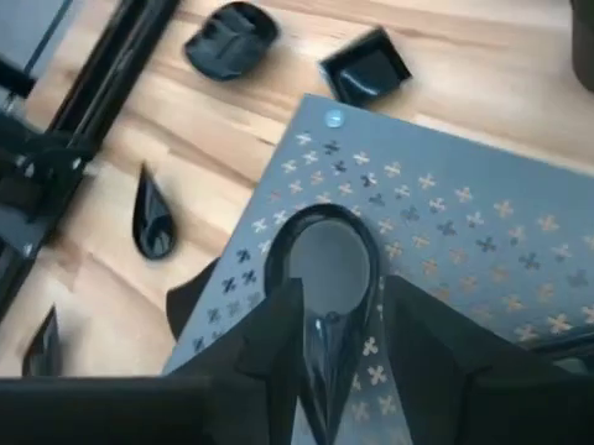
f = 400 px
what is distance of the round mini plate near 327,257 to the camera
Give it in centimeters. 17.0 cm
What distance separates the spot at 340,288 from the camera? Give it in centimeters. 16.4 cm
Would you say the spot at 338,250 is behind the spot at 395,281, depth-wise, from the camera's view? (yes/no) Yes
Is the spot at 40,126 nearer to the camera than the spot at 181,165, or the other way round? The spot at 181,165
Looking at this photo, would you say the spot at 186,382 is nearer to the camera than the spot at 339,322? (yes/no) Yes
